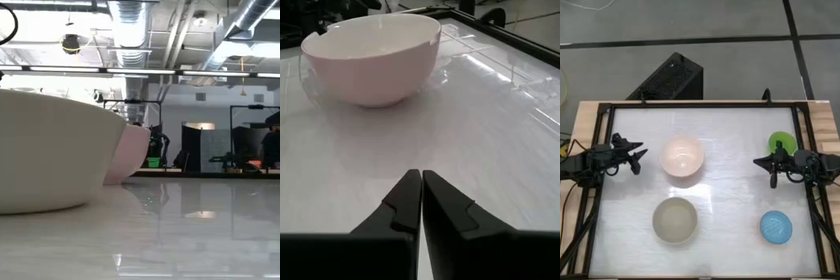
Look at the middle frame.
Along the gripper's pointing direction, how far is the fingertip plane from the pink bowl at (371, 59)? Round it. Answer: 20 cm
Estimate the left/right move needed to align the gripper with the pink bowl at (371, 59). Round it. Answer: left by 3 cm
